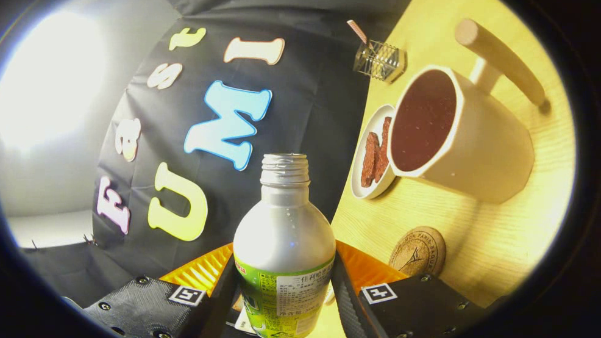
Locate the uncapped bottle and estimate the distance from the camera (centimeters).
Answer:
[284,240], 9.6 centimeters

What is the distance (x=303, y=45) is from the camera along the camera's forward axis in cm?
69.2

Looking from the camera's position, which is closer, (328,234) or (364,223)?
(328,234)

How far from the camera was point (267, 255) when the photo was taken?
9.3 cm

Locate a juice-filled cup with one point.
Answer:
(462, 129)

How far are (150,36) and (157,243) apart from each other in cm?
148.7

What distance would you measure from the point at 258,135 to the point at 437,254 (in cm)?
63.3

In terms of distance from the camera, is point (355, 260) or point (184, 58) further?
point (184, 58)

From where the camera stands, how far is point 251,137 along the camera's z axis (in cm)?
66.7

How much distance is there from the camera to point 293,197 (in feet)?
0.348

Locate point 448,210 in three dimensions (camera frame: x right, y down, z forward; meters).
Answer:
(0.165, 0.054, 0.173)

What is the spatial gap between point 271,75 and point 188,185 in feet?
1.899

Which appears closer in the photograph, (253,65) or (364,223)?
(364,223)

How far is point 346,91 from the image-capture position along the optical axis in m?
0.663

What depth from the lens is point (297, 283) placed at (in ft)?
0.307

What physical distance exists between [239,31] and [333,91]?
24.37 inches

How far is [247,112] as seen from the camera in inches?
26.61

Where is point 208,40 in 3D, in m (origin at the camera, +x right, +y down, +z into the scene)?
(-0.457, -0.752, 0.735)

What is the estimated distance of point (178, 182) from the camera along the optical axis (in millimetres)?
671
